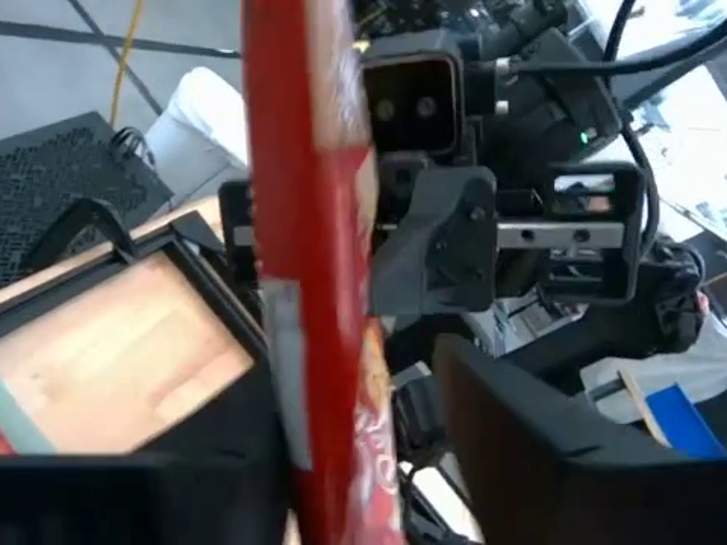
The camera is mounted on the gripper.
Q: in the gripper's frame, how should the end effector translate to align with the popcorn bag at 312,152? Left by 1.2cm and up by 5.0cm
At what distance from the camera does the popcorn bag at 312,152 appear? 5.6cm
